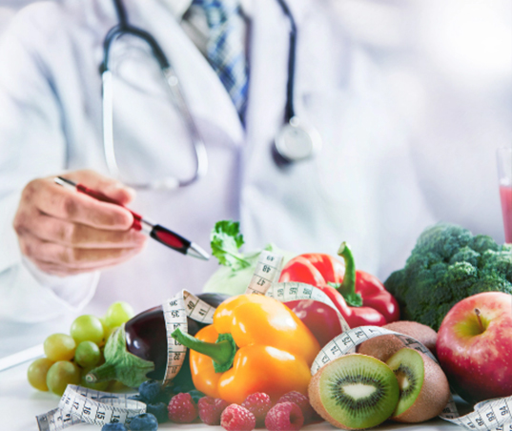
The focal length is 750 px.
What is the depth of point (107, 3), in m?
0.752
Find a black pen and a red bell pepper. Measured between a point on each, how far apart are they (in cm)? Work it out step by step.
Black pen: at (143, 224), depth ≈ 68.4 cm
Red bell pepper: at (345, 287), depth ≈ 56.8 cm
Gap across the image ≈ 17.7 cm
Depth gap = 68.4 − 56.8 = 11.6 cm
Straight-line distance = √(gap across the image² + depth gap²) = √(17.7² + 11.6²) = 21.2 cm
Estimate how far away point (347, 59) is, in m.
0.772
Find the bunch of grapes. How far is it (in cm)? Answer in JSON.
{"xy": [77, 351], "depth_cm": 53.9}
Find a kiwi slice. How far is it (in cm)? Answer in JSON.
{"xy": [354, 392], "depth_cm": 43.5}
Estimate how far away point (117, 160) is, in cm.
73.5
